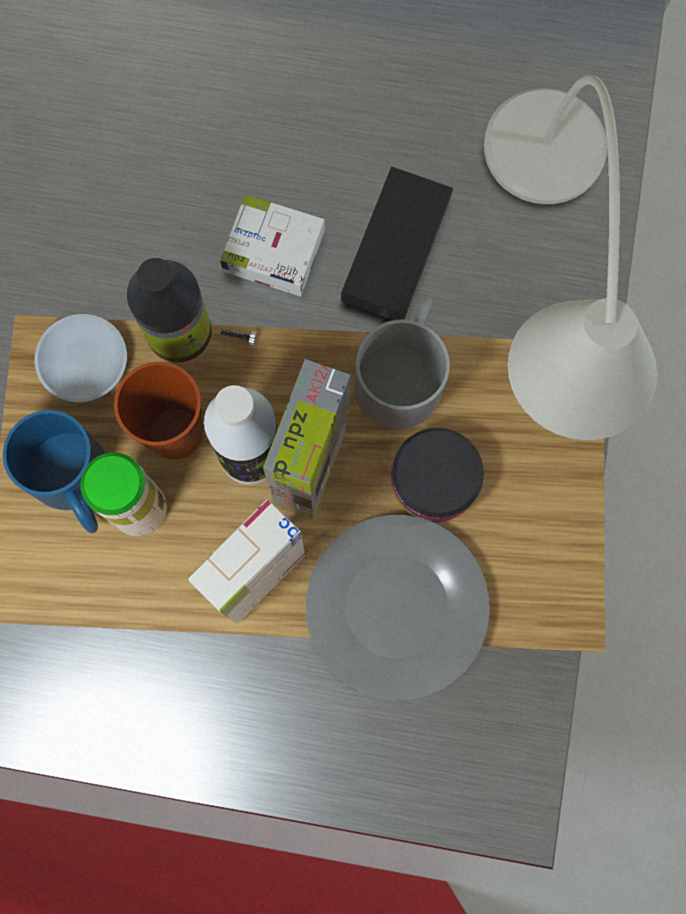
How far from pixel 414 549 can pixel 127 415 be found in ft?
0.952

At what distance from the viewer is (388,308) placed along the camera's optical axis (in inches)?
41.09

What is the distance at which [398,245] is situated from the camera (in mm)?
1057

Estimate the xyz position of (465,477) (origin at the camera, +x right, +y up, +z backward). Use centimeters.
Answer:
(11.3, -1.9, -99.9)

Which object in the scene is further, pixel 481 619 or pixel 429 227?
pixel 429 227

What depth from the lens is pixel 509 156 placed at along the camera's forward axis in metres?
1.085

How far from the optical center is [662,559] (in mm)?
1806

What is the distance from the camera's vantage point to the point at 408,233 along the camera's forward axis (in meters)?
1.060

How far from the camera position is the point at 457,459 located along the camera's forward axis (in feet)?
3.288

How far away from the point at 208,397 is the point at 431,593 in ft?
0.930

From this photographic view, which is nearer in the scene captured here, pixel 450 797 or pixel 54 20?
pixel 450 797

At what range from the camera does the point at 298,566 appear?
1.015m

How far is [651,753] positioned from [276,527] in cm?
112.2

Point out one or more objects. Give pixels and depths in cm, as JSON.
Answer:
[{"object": "bottle", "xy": [170, 310], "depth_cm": 94.1}, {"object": "can", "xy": [123, 494], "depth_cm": 89.1}]

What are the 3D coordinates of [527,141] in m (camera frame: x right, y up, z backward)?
(0.185, 0.317, -1.089)

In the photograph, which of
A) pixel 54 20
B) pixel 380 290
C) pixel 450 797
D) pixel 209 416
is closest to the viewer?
pixel 209 416

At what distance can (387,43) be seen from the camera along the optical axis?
112.9 centimetres

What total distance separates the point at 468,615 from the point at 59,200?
0.575 m
